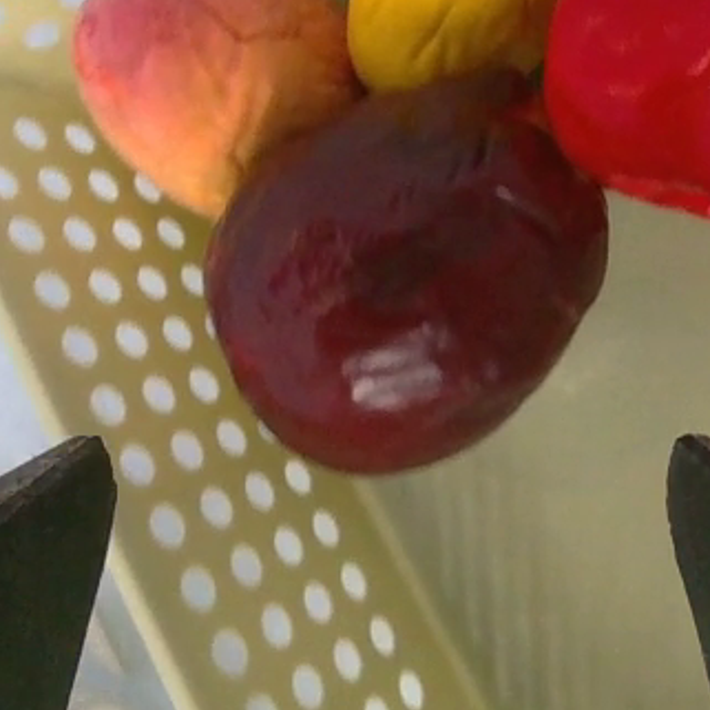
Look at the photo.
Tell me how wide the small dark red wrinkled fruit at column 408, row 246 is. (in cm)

7.9

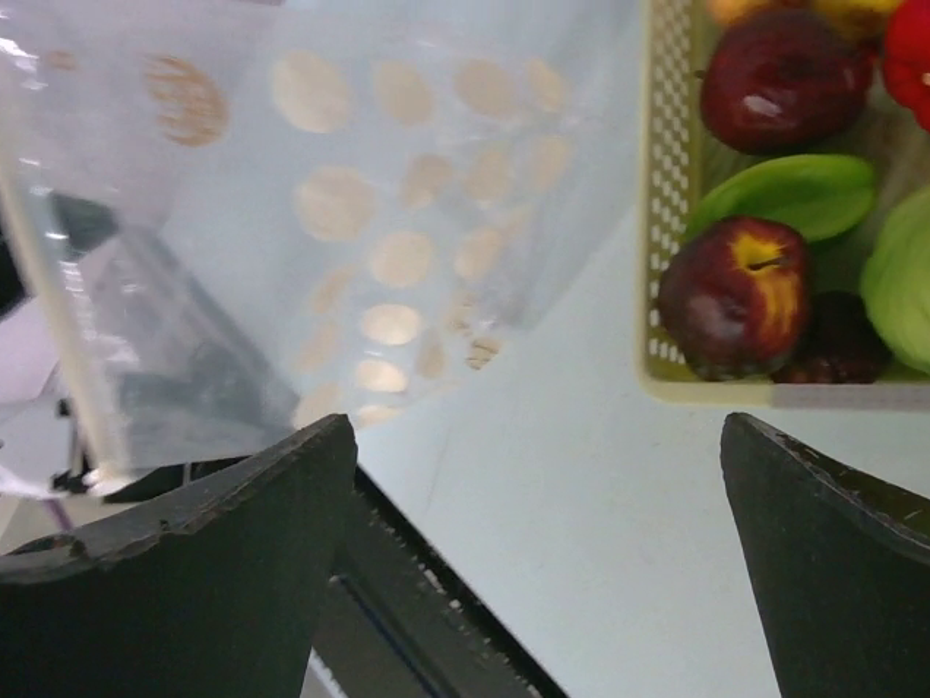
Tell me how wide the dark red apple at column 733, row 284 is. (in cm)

6.6

